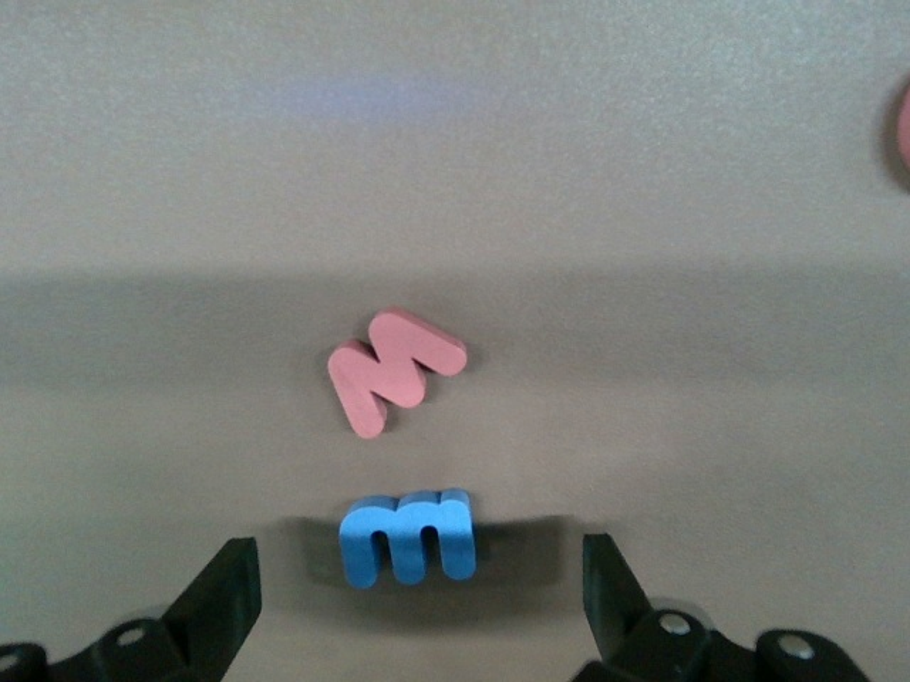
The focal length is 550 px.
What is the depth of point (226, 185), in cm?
13.6
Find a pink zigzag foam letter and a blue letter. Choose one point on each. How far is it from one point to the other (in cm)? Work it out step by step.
Pink zigzag foam letter: at (405, 341), depth ≈ 13.7 cm
Blue letter: at (403, 519), depth ≈ 15.0 cm
Difference in the image plane ≈ 4.9 cm
Depth difference = 15.0 − 13.7 = 1.3 cm
Total distance = √(difference in the image plane² + depth difference²) = √(4.9² + 1.3²) = 5.1 cm
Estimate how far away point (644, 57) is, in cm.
12.6
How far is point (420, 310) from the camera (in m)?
0.144
